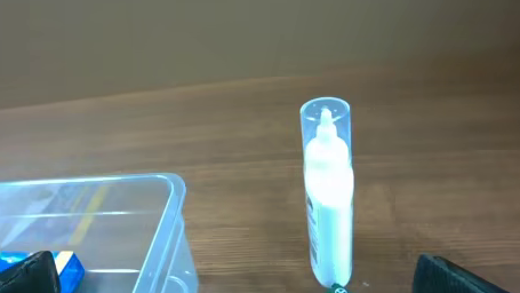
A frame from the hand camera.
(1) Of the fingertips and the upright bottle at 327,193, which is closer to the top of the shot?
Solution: the upright bottle at 327,193
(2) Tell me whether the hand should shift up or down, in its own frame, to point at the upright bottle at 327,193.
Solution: down
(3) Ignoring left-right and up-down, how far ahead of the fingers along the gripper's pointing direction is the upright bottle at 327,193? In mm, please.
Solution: 112 mm
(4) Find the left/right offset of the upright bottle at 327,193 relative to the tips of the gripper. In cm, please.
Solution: right: 4.7 cm
